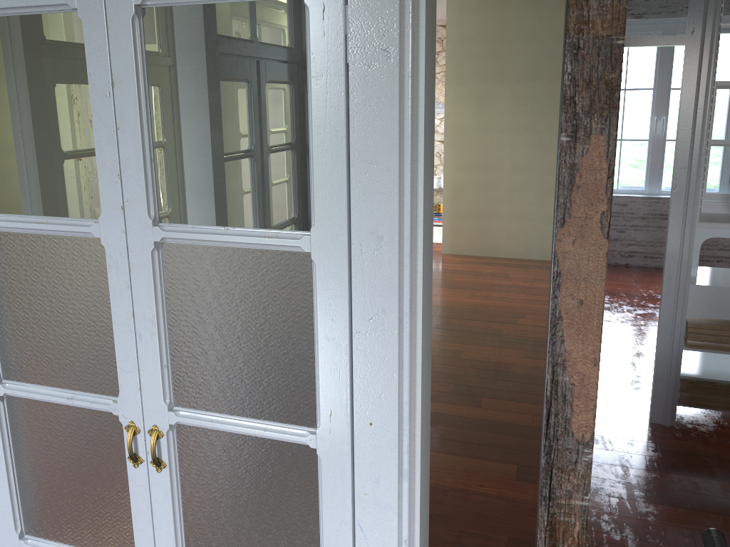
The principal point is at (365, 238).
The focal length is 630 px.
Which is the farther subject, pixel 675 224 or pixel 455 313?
pixel 455 313

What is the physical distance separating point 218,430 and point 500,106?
640 centimetres

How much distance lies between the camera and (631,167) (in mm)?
7079

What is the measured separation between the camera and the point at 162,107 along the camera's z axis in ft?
4.26

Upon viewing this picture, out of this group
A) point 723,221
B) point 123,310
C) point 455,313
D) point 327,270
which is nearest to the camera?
point 327,270

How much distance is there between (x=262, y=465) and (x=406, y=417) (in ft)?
1.24

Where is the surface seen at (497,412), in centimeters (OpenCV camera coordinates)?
(81, 106, 385)

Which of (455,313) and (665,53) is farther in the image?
(665,53)

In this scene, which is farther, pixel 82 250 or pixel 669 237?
pixel 669 237

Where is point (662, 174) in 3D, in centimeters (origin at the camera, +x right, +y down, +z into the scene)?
(329, -70, 698)

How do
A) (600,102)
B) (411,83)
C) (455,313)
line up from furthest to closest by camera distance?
(455,313)
(411,83)
(600,102)

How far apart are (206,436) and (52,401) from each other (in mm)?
427

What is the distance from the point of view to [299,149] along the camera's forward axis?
4.03ft

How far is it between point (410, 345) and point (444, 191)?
650 cm

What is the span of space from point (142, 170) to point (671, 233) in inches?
120

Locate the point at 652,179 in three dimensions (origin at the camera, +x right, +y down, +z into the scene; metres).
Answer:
(3.20, -0.65, 7.02)

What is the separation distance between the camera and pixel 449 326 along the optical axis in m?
5.31

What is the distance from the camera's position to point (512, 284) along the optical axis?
648cm

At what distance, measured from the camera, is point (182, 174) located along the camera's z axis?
132cm

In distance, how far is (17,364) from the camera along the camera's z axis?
158cm

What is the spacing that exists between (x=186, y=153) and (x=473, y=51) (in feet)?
21.0

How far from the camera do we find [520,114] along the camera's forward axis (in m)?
7.18

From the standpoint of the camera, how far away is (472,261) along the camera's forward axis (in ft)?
24.3
